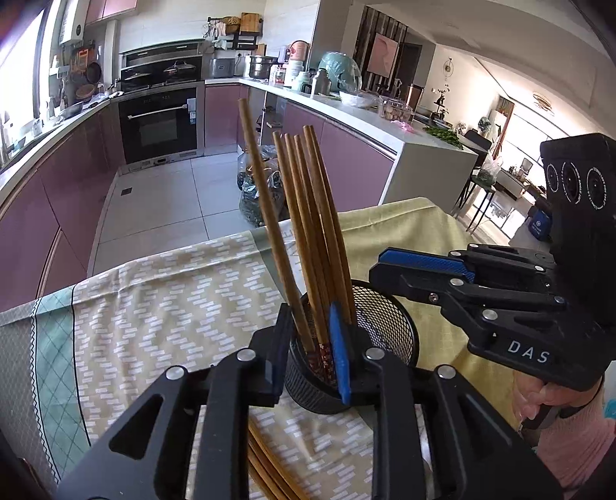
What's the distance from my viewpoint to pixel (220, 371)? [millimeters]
69
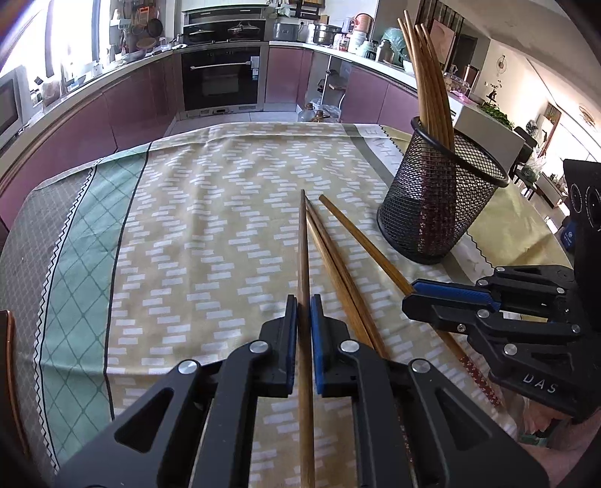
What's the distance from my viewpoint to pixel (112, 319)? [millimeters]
112
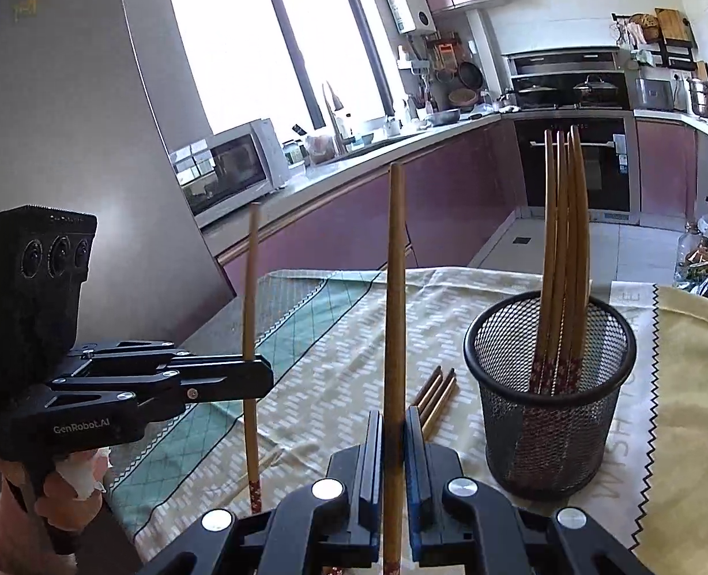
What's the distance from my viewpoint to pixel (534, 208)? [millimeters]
2259
